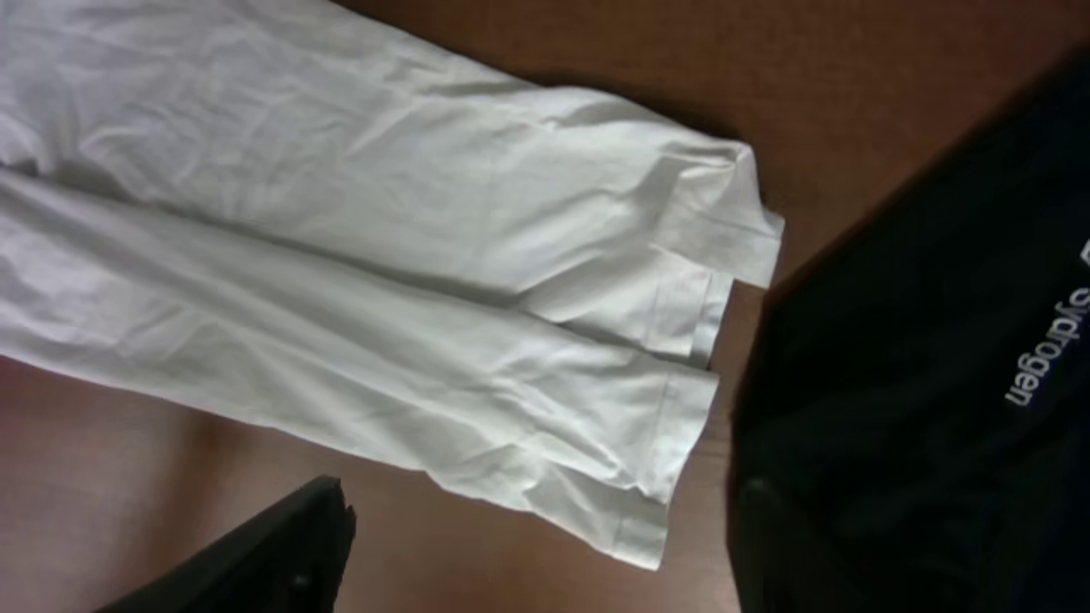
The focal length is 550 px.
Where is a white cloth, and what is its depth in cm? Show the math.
Pixel: (377, 247)
Endpoints: (287, 432), (417, 41)
Size in the image = √((417 - 287)² + (432 - 41)²) = 412 px
Actual size ≈ 24.9 cm
Distance from the camera = focal length · actual size / size in the image = 550 · 24.9 / 412 = 33.2 cm
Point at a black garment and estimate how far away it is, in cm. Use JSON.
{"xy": [910, 492], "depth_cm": 27.8}
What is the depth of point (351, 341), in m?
0.328
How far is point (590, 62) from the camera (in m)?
0.290
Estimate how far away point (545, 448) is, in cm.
30.5
